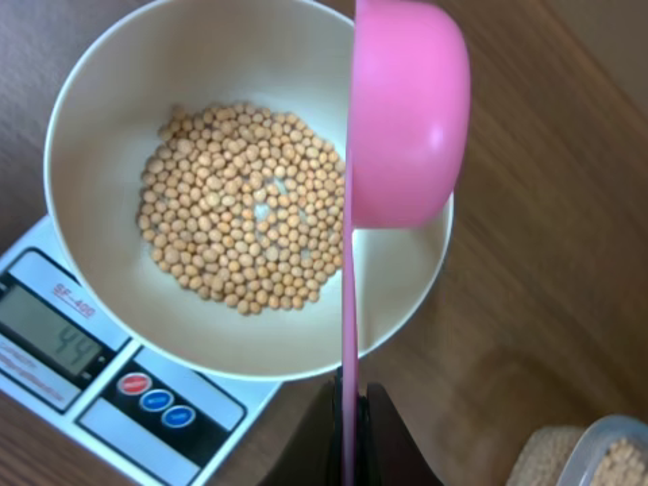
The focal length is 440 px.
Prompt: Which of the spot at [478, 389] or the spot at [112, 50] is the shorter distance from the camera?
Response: the spot at [112, 50]

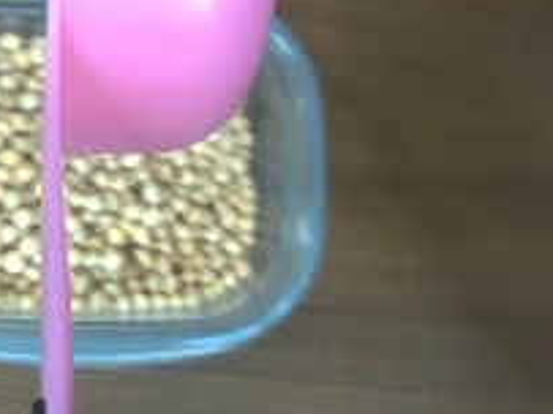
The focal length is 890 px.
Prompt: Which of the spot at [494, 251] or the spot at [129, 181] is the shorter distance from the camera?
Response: the spot at [129, 181]

